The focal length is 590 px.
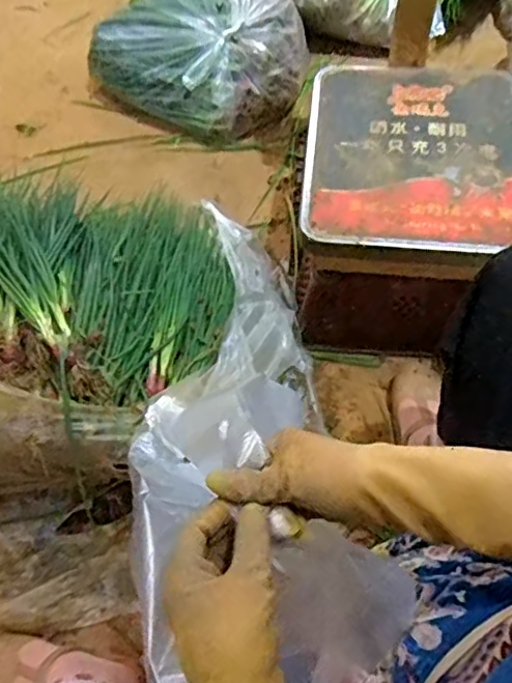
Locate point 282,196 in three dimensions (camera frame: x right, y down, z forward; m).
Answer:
(0.047, -0.264, 1.074)

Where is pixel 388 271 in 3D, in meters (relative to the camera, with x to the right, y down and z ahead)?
(0.177, -0.095, 0.799)

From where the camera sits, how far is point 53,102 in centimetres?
122.3

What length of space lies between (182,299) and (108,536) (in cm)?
34.2

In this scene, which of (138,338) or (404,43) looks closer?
(138,338)

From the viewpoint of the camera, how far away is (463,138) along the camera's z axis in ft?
2.660

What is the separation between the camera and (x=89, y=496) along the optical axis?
2.673ft

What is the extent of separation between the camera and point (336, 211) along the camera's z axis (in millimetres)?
769

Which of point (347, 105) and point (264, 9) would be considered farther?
point (264, 9)

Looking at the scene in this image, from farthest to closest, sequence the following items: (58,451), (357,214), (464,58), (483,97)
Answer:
(464,58)
(483,97)
(357,214)
(58,451)

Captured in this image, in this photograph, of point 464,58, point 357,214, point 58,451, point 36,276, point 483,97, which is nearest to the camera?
point 58,451

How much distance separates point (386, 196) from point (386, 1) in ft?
2.208

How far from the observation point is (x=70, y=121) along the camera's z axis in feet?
3.933

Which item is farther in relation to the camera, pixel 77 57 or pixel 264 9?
pixel 77 57

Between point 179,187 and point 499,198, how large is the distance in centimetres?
58.1

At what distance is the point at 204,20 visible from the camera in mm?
1059

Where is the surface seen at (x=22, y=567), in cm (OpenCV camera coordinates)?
(-31.8, 30.7, 79.2)

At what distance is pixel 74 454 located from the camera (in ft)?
2.100

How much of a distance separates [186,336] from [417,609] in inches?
17.85

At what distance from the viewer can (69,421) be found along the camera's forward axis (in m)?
0.631

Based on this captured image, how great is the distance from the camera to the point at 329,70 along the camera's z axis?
2.938ft

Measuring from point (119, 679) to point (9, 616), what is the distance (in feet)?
0.570

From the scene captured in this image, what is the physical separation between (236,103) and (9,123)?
492 mm
